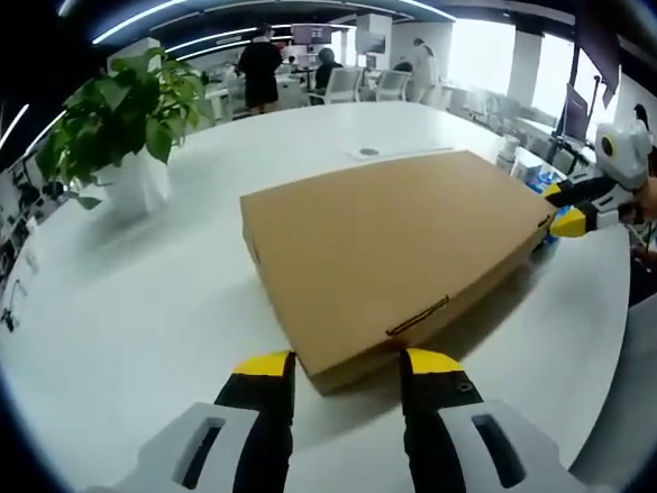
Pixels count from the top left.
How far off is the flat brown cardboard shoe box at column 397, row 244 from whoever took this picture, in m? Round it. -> approx. 0.14 m
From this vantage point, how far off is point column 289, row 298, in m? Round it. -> approx. 0.12 m
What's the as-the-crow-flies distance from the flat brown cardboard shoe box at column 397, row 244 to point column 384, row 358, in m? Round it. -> approx. 0.07 m
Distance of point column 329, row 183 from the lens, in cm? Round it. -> approx. 19 cm
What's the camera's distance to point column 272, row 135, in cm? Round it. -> approx. 59 cm
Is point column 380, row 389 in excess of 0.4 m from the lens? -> no
